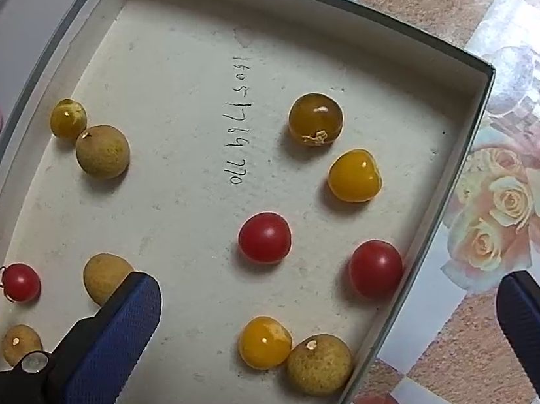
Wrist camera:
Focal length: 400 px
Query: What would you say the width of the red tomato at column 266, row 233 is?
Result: Maybe 2.2 cm.
